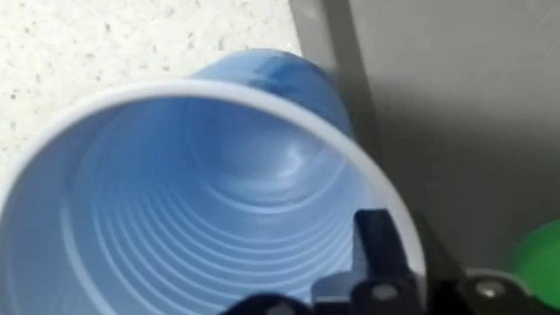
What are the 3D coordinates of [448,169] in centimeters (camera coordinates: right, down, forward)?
(6.8, 0.5, 30.2)

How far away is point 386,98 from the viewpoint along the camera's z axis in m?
0.296

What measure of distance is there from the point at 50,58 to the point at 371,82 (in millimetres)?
134

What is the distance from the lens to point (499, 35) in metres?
0.282

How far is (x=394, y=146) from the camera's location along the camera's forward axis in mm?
302

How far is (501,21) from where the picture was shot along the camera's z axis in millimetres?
281

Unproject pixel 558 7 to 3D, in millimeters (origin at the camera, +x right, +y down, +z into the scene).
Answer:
(102, -55, 277)

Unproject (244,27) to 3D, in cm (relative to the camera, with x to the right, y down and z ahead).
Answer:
(-1.4, -5.1, 29.7)

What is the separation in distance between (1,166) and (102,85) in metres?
0.064

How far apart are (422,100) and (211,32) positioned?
8.8cm

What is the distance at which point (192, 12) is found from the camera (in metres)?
0.297

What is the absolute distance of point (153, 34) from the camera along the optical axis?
0.302m

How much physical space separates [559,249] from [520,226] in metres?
0.031

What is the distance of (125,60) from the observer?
30.7 centimetres

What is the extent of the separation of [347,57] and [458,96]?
0.047m

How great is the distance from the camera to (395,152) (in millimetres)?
303

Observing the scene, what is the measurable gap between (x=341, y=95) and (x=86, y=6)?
4.36 inches

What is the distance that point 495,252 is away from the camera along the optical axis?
0.310 metres
